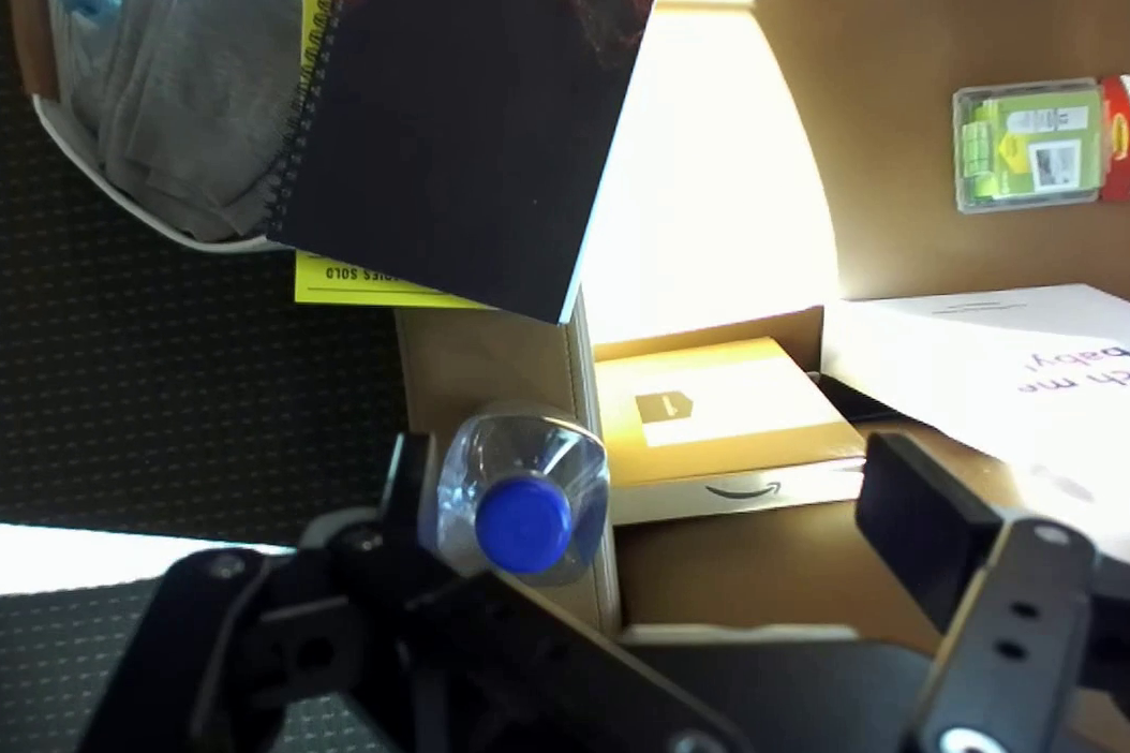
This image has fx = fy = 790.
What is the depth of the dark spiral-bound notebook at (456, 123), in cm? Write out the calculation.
Actual size ~ 15.2 cm
Edges: (303, 83), (605, 162)
Size in pixels = sqrt((605 - 303)**2 + (162 - 83)**2) = 312 px
Depth = focal length * actual size / size in pixels = 790 * 15.2 / 312 = 38.5 cm
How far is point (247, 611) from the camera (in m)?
0.099
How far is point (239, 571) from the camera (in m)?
0.106
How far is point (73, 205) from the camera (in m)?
1.095
